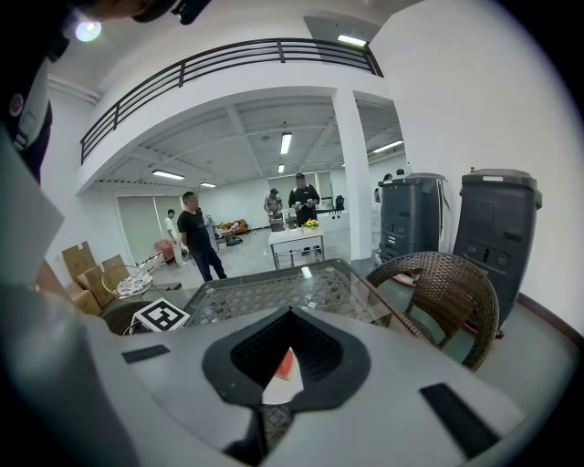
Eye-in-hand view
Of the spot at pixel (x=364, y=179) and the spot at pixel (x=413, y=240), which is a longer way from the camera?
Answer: the spot at pixel (x=364, y=179)
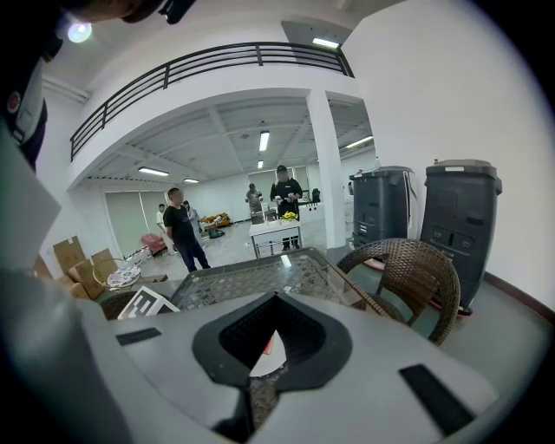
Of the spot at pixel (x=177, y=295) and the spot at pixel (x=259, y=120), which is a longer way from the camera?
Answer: the spot at pixel (x=259, y=120)
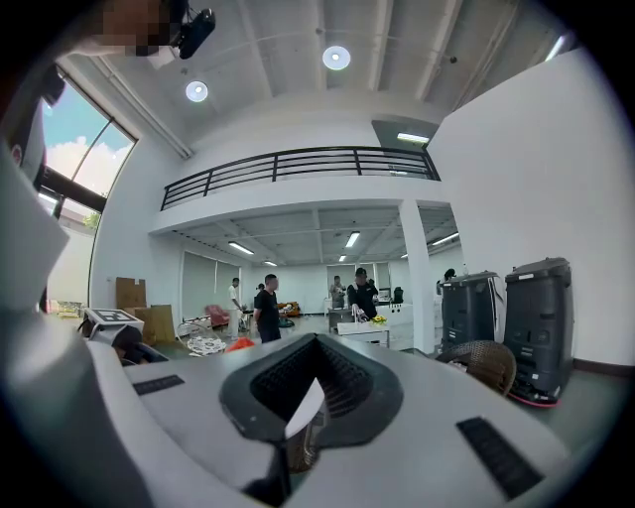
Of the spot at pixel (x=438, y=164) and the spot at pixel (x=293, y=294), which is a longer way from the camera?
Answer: the spot at pixel (x=293, y=294)
